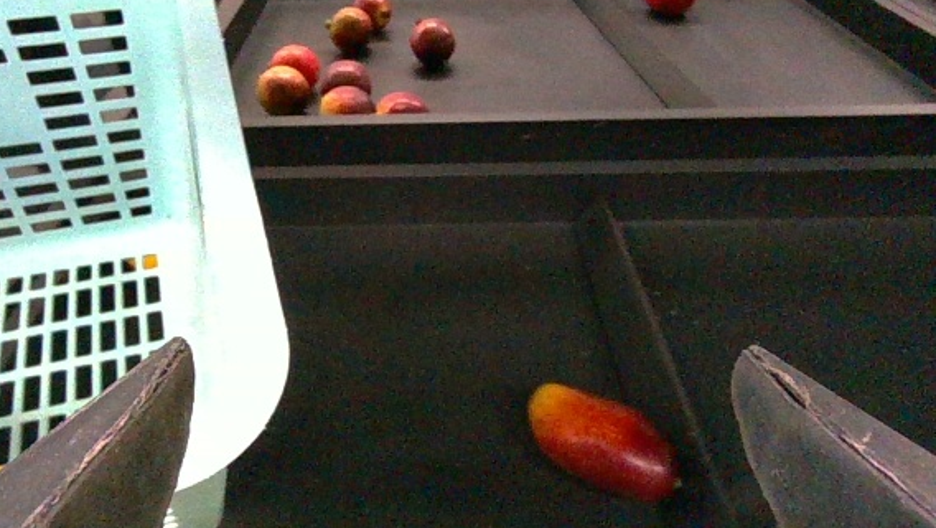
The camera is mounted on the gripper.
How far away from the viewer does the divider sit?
It's about 0.581m away.

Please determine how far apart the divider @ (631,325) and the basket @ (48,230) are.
approx 0.468m

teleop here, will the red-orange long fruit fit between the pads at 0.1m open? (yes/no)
Yes.

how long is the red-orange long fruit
About 0.111m, I think.

